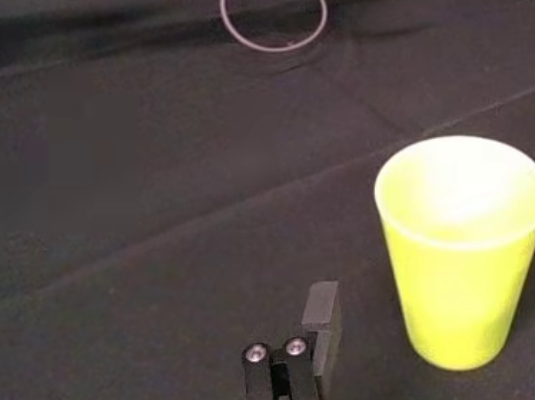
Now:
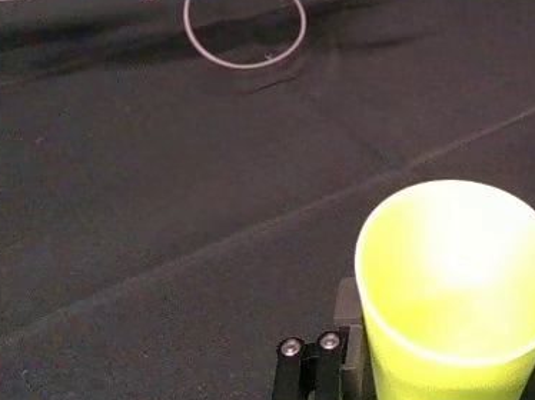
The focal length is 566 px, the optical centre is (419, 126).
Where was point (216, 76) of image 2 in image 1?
[244, 59]
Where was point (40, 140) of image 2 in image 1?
[91, 112]
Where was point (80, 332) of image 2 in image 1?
[153, 263]
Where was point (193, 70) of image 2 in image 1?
[223, 54]
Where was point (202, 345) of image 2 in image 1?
[257, 272]
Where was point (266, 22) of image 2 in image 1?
[285, 12]
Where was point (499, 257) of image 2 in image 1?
[510, 184]
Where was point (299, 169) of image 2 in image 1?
[326, 137]
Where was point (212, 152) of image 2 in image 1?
[247, 123]
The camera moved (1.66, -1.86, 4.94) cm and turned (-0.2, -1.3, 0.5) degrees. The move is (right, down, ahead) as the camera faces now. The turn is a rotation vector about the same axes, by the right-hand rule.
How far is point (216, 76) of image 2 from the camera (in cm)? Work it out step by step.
Same point in image 1: (244, 59)
Lens distortion: small
Corrected for the turn = (244, 59) rotated by (0.2, 1.3, -0.5) degrees = (257, 59)
Disparity in x = 257 − 216 = 41 px
Pixels from centre = 257 − 419 = -162 px
Depth = (focal length × move right − pixels from centre × move ahead) ÷ disparity = (566 × 1.66 − (-162) × 4.94) ÷ 41 = (939.56 − (-800.28)) ÷ 41 = 1739.84 ÷ 41 = 42.4 cm
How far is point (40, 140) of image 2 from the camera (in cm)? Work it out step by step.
Same point in image 1: (91, 112)
Lens distortion: small
Corrected for the turn = (91, 112) rotated by (0.2, 1.3, -0.5) degrees = (108, 113)
Disparity in x = 108 − 40 = 68 px
Pixels from centre = 108 − 419 = -311 px
Depth = (focal length × move right − pixels from centre × move ahead) ÷ disparity = (566 × 1.66 − (-311) × 4.94) ÷ 68 = (939.56 − (-1536.34)) ÷ 68 = 2475.9 ÷ 68 = 36.4 cm
